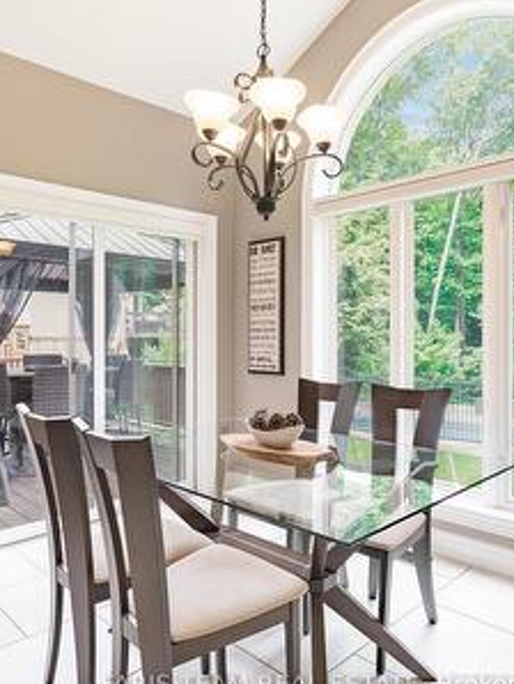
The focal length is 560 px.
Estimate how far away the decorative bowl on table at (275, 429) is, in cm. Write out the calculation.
Edge pixels: (248, 427), (304, 427)
Real span ≈ 23.2 cm
Span in the image = 304 - 248 = 56 px
Depth = focal length * real span / span in the image = 560 * 23.2 / 56 = 232.0 cm
